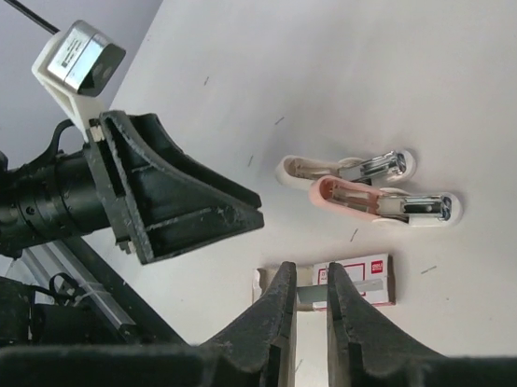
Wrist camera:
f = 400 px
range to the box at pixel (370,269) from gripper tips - 0.167m
